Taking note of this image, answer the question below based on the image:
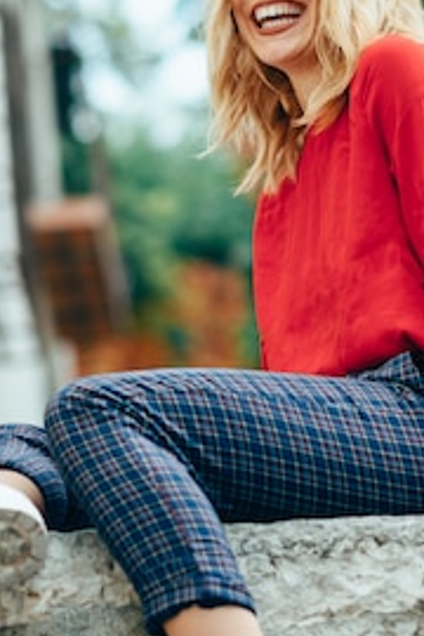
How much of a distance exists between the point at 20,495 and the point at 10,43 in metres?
9.27

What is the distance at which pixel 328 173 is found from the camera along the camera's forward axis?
133 inches

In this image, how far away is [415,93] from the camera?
3.26 metres

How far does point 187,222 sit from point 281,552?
17913mm

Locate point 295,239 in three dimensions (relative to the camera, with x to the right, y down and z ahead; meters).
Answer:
(0.14, -0.13, 3.43)

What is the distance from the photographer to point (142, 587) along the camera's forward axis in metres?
2.89

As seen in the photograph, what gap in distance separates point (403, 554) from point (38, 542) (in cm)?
60

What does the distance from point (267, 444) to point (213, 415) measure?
0.32 ft

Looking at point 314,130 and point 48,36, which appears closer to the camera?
point 314,130

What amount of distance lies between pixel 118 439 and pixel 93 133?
1222 cm

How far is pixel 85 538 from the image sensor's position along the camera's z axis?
3139mm

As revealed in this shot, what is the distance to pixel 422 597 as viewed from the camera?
3119 mm

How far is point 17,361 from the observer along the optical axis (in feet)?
44.8

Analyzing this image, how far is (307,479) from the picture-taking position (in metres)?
3.14

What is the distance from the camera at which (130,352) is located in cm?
1957

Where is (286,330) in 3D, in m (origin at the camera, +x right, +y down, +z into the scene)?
(0.12, 0.02, 3.42)

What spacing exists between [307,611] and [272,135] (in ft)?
2.91

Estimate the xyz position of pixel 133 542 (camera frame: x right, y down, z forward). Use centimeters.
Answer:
(-11, 32, 290)

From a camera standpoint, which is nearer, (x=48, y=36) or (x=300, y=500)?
(x=300, y=500)

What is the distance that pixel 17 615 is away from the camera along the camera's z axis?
10.1 feet

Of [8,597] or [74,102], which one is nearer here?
[8,597]
